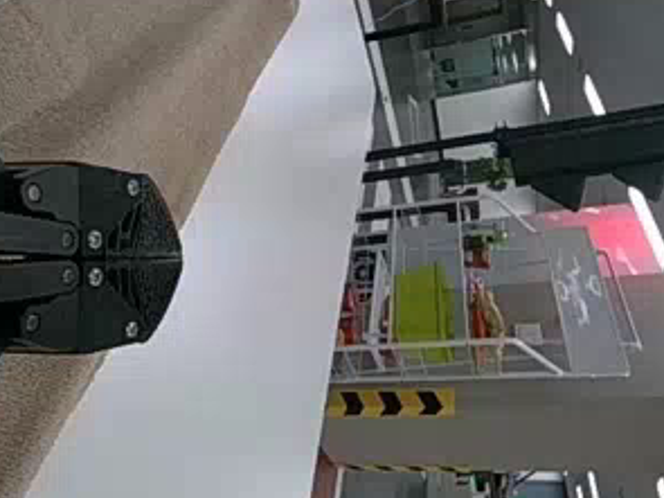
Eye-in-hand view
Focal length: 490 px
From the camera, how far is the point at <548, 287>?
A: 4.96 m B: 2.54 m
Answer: B
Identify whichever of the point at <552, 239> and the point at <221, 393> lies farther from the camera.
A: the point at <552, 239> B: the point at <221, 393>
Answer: A
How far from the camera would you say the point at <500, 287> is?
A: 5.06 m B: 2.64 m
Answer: B
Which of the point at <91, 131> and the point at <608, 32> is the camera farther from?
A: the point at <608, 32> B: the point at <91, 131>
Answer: A
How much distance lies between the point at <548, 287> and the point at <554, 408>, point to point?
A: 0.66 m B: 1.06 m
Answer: A
